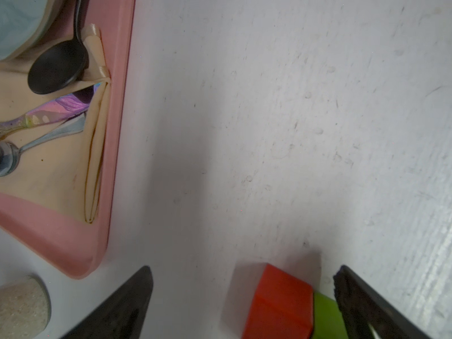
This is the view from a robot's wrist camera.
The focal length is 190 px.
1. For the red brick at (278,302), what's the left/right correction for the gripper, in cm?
right: 1.7
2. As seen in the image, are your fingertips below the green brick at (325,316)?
no
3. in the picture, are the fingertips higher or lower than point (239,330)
higher
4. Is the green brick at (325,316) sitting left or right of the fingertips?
right
